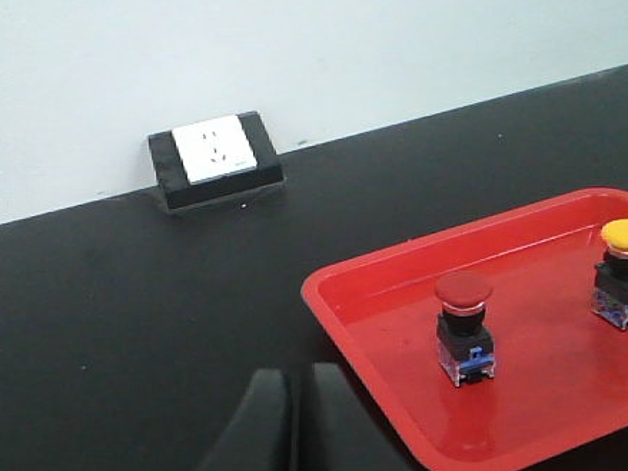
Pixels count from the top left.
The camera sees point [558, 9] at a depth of 1011 mm.
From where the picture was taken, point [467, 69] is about 1002 mm away.
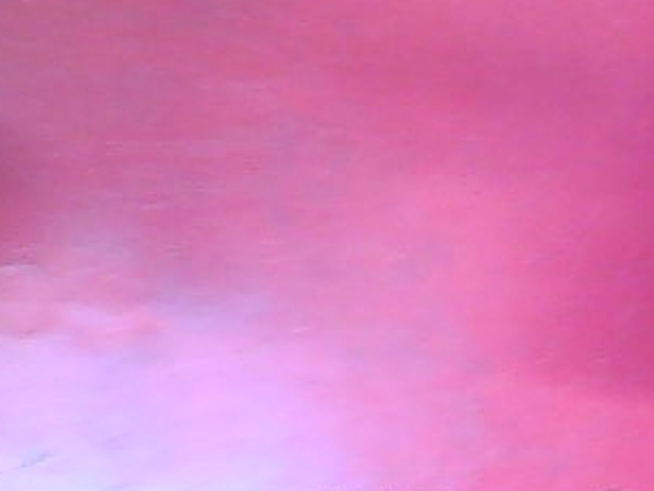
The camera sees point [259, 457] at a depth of 234 mm.
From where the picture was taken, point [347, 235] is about 230 mm away.
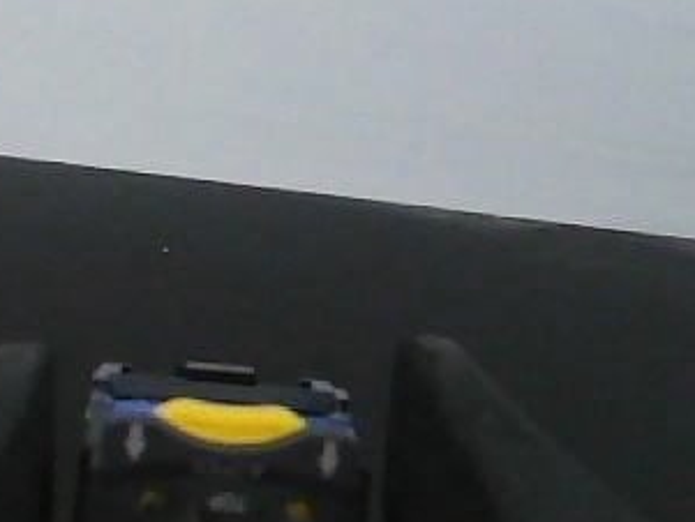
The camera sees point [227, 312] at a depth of 720 mm.
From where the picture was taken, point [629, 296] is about 818 mm away.
